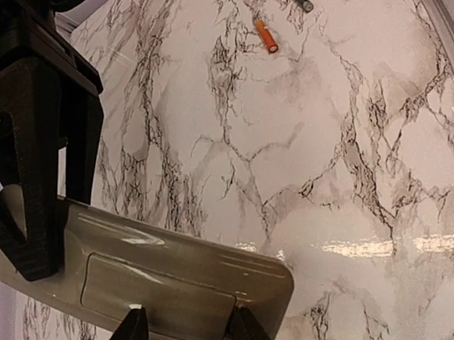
Operator: fingertips to the dark green battery at (x=306, y=3) under 50 cm?
Robot: yep
Operator: For alignment with the orange-red battery at (x=266, y=36), would you move the gripper left or right?
Robot: right
Operator: Tell me how much farther the gripper must advance to line up with the orange-red battery at (x=266, y=36). In centimeters, please. Leave out the unit.
Robot: 22.5
